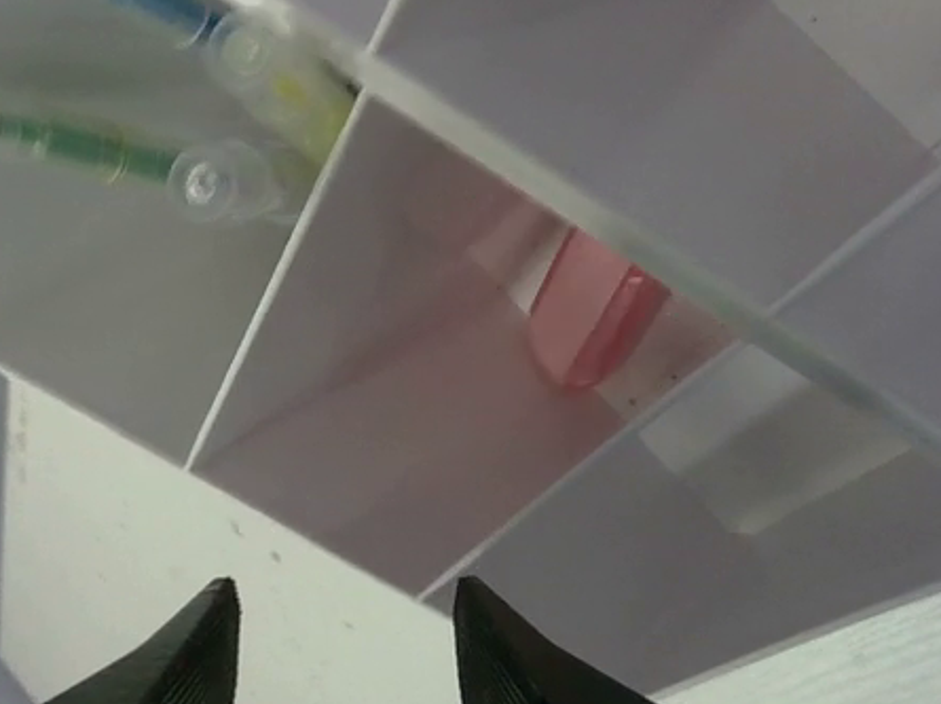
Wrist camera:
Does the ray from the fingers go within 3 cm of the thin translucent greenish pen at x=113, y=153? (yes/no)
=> No
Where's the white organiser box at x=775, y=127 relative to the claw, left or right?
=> right
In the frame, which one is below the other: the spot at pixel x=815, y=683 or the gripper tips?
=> The spot at pixel x=815, y=683
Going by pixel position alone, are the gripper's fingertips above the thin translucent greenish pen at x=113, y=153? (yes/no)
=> No
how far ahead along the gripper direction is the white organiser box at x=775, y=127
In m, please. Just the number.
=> 0.039
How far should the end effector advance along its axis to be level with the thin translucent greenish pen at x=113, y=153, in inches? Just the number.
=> 1.7
